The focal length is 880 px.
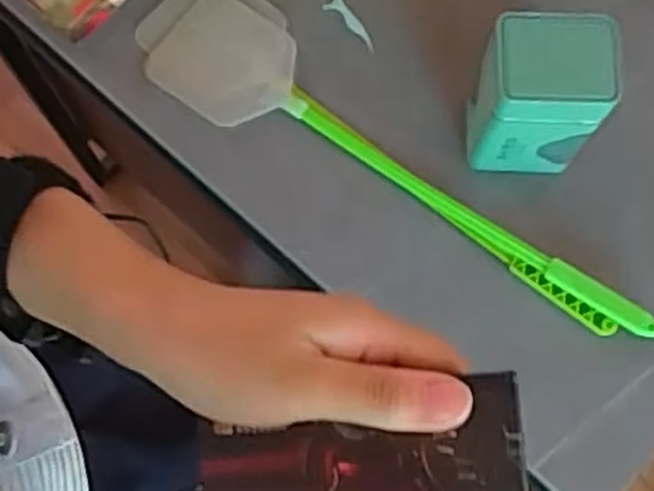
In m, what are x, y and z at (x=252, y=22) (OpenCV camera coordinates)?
(-0.067, -0.201, 0.793)

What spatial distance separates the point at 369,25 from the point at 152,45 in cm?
19.8

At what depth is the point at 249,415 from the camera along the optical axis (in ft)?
0.98

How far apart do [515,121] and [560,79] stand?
0.05m

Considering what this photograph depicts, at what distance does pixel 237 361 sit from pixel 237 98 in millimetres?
511

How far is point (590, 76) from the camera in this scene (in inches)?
24.55

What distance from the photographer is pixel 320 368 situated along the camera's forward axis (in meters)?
0.30

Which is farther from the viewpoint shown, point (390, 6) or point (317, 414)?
point (390, 6)

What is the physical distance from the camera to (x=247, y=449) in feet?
1.05

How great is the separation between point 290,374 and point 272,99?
1.655 feet

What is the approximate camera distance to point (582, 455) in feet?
2.31

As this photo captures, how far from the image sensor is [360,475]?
313mm

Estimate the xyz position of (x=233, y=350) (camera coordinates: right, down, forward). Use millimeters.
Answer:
(-31, 35, 295)

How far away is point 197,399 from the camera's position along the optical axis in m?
0.31

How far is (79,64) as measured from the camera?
794mm

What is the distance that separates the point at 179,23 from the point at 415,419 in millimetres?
581

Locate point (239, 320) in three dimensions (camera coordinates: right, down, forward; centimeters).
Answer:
(-3.0, 2.6, 30.2)

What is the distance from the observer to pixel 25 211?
32.8 centimetres

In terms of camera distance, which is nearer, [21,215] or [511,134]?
[21,215]

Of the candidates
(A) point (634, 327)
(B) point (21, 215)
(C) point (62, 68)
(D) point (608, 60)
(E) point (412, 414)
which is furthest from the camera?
(C) point (62, 68)

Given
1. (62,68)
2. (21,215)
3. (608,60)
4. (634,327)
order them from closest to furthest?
(21,215) → (608,60) → (634,327) → (62,68)

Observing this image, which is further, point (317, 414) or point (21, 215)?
point (21, 215)

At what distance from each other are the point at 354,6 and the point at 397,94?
9.9 cm
